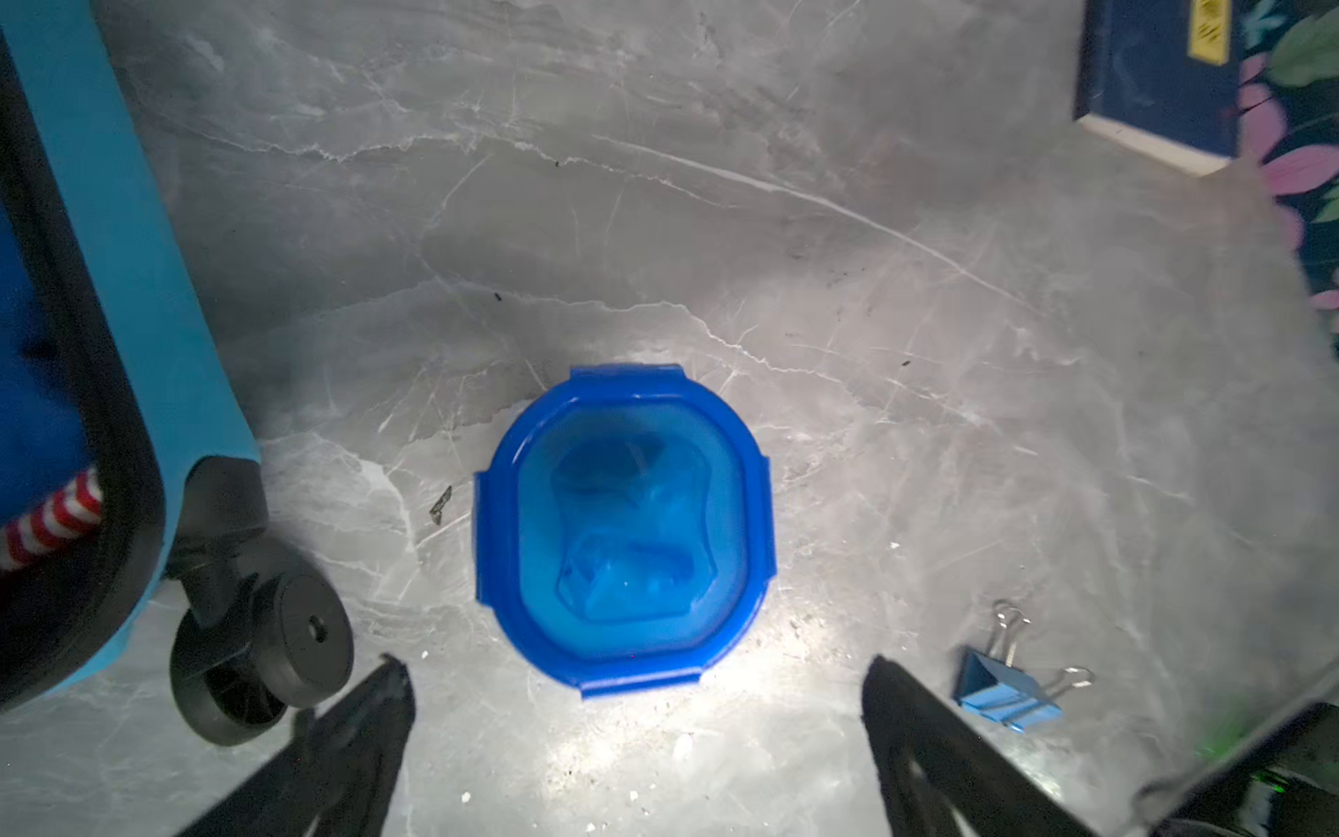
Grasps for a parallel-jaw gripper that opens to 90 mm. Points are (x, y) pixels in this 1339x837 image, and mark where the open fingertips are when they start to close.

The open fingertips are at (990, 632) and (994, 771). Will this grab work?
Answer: No

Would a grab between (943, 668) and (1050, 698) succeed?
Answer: Yes

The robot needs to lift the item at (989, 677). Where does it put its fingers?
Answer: [[943, 672], [1040, 728]]

